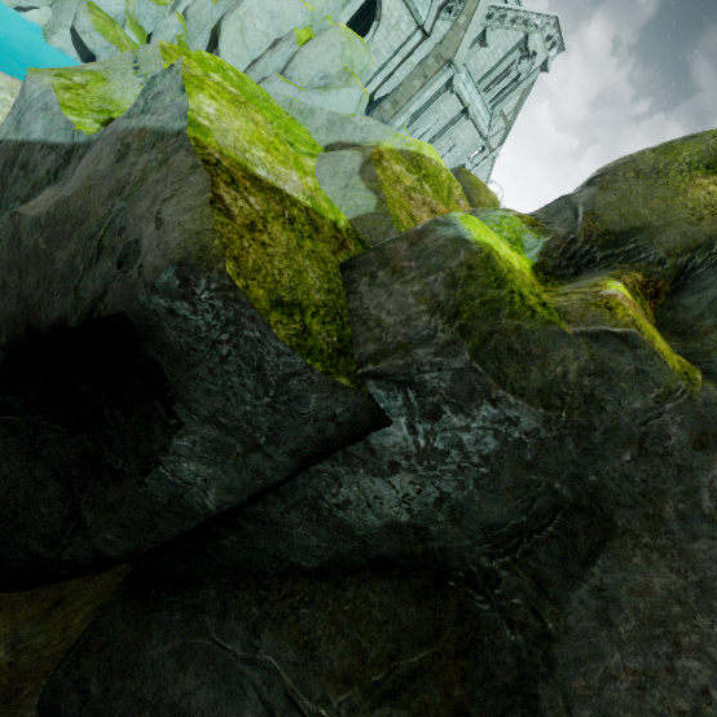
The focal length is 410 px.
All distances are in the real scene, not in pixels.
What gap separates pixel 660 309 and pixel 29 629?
569 cm

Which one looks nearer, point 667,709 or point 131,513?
point 667,709

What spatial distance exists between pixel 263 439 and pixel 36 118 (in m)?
3.38

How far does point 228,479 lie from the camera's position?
82.9 inches

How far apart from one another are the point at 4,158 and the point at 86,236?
271cm

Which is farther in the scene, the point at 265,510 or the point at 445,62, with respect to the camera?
the point at 445,62

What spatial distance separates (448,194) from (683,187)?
3151 millimetres

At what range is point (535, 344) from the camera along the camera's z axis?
1.77 m

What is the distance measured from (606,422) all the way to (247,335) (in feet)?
5.08

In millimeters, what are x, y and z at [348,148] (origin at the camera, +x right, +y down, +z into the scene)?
(-128, -2693, 5183)

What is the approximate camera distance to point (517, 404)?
5.90 feet

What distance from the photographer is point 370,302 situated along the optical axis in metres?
2.05

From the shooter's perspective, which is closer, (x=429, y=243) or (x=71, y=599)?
(x=429, y=243)

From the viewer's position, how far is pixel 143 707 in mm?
2828

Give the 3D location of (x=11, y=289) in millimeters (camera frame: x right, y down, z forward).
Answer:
(-1973, -395, 2296)

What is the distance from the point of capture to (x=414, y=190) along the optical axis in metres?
4.74

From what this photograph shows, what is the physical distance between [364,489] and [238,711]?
61.0 inches

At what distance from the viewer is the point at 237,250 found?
156cm

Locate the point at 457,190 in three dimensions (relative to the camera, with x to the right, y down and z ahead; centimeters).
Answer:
(133, -226, 552)

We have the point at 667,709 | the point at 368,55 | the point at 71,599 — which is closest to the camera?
the point at 667,709

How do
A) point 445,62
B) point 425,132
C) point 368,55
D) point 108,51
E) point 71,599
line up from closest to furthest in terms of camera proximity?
point 71,599
point 368,55
point 108,51
point 445,62
point 425,132

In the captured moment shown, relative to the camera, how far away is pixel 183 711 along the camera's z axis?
2.64m

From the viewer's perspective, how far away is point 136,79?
3520 mm
